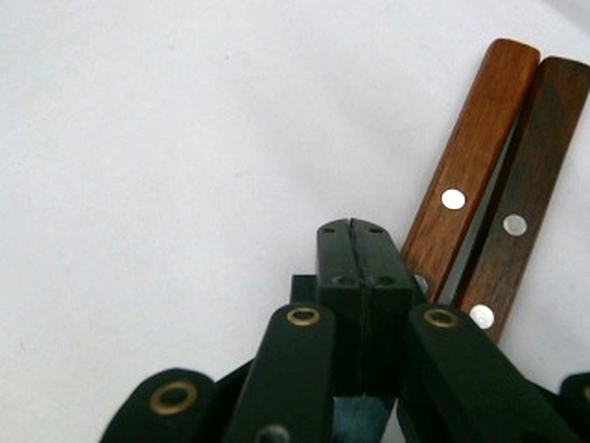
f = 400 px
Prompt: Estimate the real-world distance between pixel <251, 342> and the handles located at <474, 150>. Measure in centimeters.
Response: 8.3 cm

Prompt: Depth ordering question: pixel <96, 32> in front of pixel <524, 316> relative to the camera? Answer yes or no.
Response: No

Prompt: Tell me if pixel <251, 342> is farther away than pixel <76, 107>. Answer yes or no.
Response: No

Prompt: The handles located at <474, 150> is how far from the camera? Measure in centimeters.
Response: 11.3 cm

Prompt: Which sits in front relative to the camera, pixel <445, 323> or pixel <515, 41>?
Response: Pixel <445, 323>

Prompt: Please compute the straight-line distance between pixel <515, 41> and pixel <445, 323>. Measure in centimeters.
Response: 10.4 cm

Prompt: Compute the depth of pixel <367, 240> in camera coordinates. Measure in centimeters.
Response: 8.8 cm

